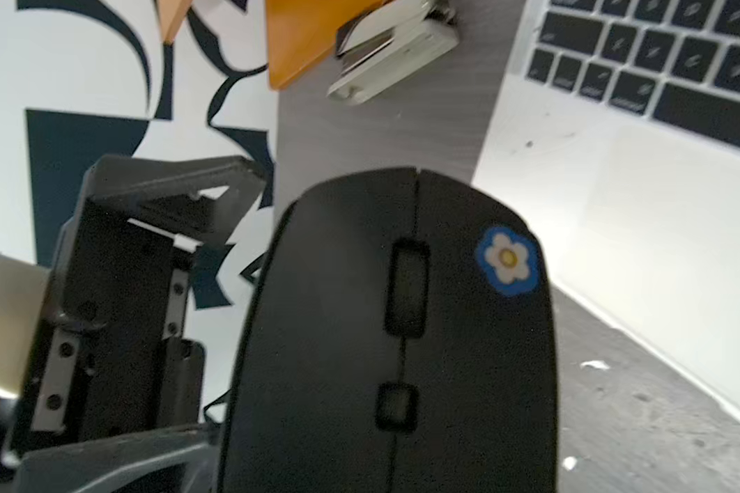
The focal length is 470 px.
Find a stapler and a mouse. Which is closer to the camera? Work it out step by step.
Stapler: at (401, 36), depth ≈ 35.5 cm
Mouse: at (387, 477), depth ≈ 7.3 cm
Comparison: 7.3 < 35.5
Closer to the camera: mouse
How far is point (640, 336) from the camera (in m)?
0.235
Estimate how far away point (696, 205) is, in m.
0.211
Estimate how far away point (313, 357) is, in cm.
7.8
